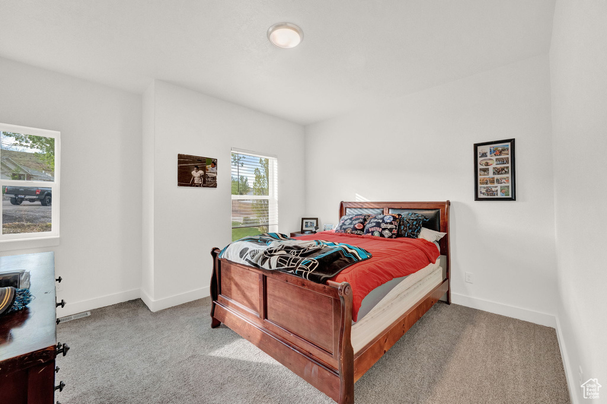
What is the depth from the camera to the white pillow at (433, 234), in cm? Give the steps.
Opposite edges: (420, 231), (442, 237)
Actual span across the view ≈ 27.5 cm
Span in pixels = √((442 - 420)² + (237 - 231)²) = 23 px
Focal length ≈ 260 px
Distance from the camera = focal length × actual span / span in pixels = 260 × 27.5 / 23 = 310.9 cm
